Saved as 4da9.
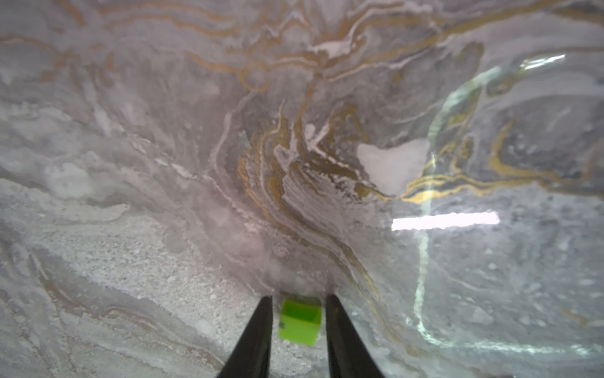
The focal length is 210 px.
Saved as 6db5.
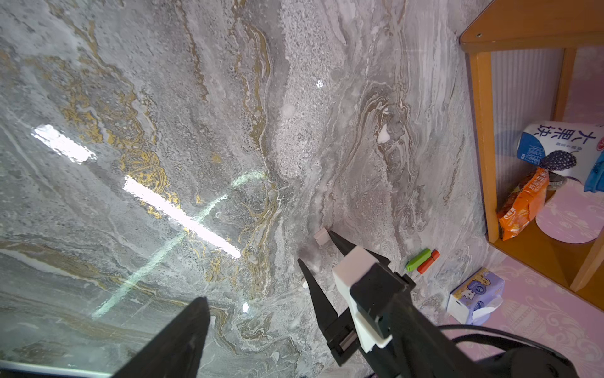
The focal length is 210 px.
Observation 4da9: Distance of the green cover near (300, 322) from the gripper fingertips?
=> 6mm
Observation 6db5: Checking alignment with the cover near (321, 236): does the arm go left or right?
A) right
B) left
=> A
